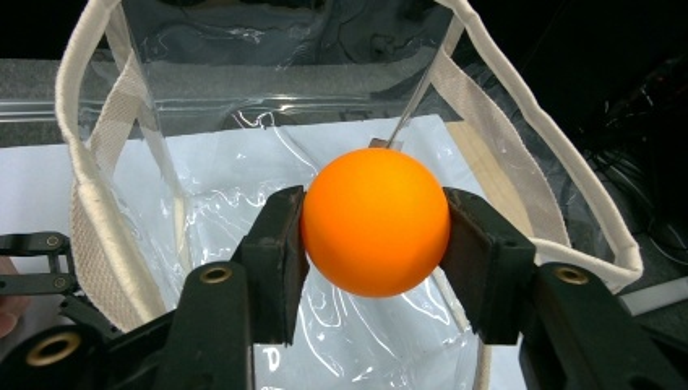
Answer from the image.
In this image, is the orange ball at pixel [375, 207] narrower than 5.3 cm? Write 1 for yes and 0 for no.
1
